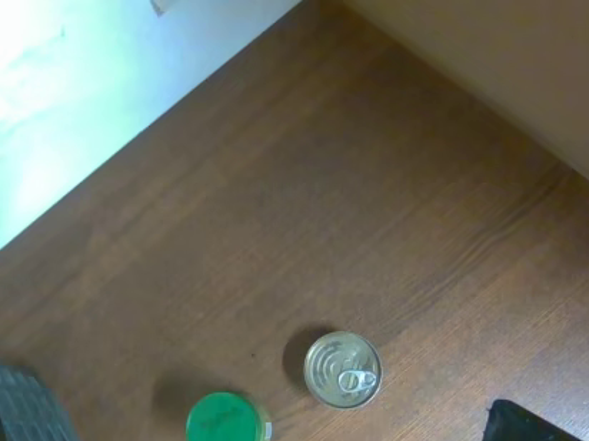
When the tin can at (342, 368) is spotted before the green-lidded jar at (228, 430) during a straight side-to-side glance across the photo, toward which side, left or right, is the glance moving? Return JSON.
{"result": "left"}
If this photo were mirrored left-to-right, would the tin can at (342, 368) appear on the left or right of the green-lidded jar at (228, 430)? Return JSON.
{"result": "left"}
